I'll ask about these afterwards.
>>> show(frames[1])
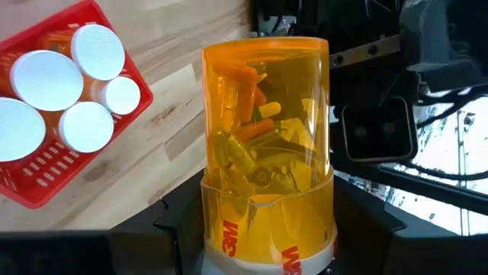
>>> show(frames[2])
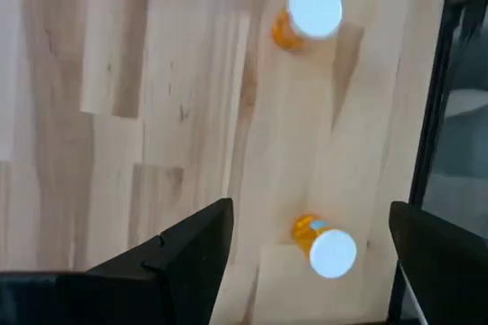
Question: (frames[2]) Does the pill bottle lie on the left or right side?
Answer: Right.

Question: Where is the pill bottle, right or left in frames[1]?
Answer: Left.

